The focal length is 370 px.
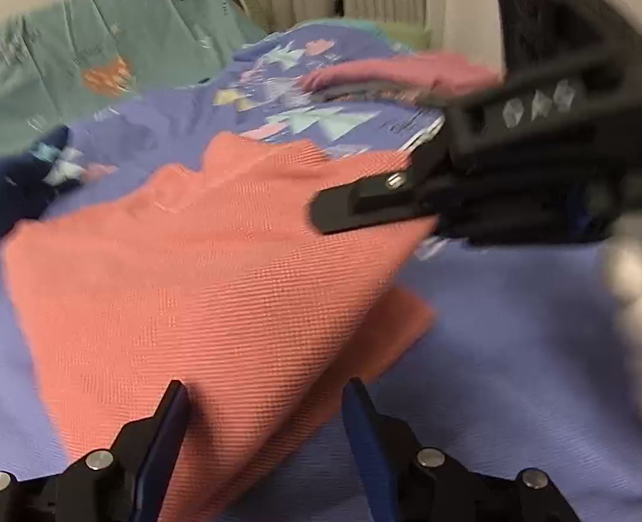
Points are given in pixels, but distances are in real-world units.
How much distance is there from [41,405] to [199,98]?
2.424 feet

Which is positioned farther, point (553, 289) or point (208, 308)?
point (553, 289)

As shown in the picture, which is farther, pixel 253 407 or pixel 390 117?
pixel 390 117

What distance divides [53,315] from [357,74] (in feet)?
1.503

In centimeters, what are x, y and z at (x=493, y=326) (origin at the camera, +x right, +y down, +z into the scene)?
(9.9, 3.4, 19.1)

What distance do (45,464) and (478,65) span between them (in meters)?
0.665

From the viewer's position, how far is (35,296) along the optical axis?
0.544 feet

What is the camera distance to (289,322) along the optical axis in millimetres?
118

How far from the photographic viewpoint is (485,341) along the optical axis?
0.182 m

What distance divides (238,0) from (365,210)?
4.559ft

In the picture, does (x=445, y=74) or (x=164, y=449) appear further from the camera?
(x=445, y=74)

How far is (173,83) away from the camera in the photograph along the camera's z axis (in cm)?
97.9

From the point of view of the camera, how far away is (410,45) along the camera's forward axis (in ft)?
2.883

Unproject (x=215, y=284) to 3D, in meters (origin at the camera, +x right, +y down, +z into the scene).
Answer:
(-0.039, 0.009, 0.132)

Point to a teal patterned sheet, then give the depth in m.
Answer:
[33, 67], 0.705 m

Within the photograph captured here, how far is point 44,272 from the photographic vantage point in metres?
0.177

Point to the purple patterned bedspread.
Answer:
[500,373]

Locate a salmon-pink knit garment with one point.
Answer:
(213, 277)

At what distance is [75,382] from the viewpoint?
0.129 meters

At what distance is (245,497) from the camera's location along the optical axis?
121 mm
